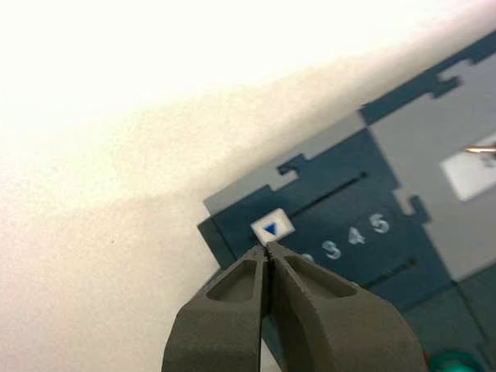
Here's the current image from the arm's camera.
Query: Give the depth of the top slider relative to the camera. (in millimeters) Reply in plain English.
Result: The z-distance from the camera to the top slider is 195 mm.
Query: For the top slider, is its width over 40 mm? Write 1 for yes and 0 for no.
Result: 0
